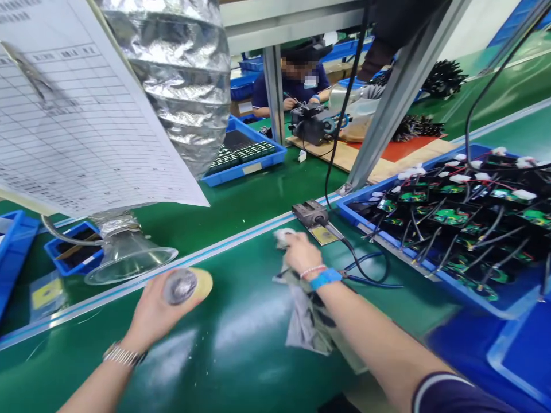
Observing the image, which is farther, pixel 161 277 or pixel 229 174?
pixel 229 174

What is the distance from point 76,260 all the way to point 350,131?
1.153 m

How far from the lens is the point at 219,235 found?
741mm

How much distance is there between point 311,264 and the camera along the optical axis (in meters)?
0.381

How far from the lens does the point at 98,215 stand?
0.401m

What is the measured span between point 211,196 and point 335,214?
0.471 metres

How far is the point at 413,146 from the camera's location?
755 millimetres

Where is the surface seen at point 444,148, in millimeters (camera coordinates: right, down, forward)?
(629, -288, 725)

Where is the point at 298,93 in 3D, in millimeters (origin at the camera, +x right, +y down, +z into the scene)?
(138, -908, 1116)

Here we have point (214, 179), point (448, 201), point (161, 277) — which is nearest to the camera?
point (161, 277)

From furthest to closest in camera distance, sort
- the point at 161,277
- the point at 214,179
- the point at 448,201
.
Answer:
the point at 214,179, the point at 448,201, the point at 161,277

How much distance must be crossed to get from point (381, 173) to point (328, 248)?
16.27 inches

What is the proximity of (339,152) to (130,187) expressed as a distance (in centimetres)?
74.9

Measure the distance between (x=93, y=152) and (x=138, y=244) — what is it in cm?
33.9

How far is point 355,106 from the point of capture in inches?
28.99

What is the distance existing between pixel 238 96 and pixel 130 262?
2.838m

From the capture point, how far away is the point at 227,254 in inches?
19.80

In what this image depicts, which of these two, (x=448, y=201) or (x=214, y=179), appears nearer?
(x=448, y=201)

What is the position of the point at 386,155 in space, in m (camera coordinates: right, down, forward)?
(0.442, -0.272, 0.760)

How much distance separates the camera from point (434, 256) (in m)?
0.424

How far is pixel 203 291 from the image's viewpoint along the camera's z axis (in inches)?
12.76

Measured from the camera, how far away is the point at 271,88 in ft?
1.979

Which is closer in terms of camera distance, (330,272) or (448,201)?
(330,272)
